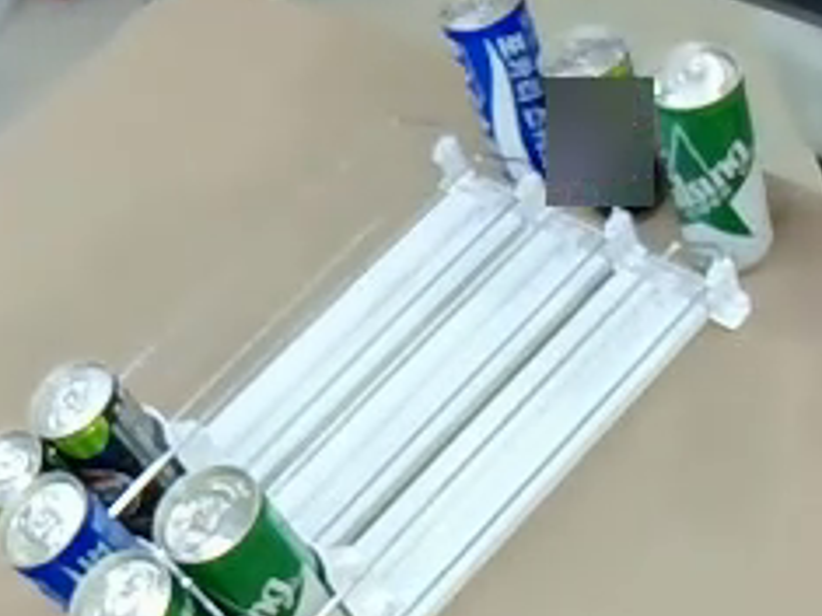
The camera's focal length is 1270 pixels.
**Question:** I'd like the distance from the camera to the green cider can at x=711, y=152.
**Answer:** roughly 638 mm

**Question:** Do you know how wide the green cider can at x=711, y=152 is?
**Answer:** roughly 49 mm

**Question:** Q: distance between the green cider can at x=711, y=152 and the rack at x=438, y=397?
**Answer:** roughly 208 mm

